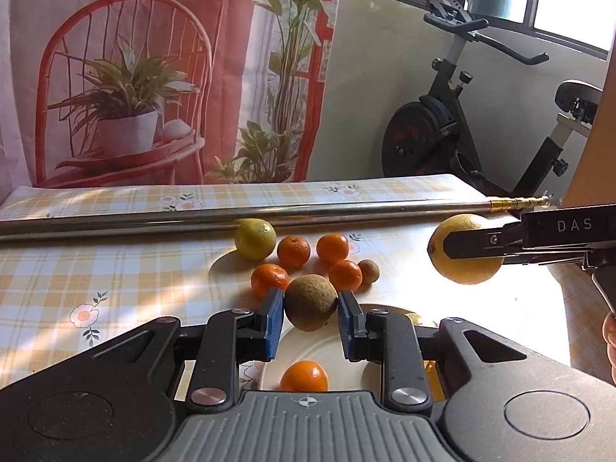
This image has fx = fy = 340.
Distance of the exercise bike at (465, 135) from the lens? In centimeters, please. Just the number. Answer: 116.5
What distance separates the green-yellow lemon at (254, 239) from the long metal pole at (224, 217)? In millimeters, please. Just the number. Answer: 67
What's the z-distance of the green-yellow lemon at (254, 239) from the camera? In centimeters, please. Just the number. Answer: 36.9
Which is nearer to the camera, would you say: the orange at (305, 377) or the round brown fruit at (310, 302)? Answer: round brown fruit
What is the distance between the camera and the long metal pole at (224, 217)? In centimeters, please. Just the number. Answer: 41.2
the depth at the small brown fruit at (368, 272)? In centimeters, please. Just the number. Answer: 37.1
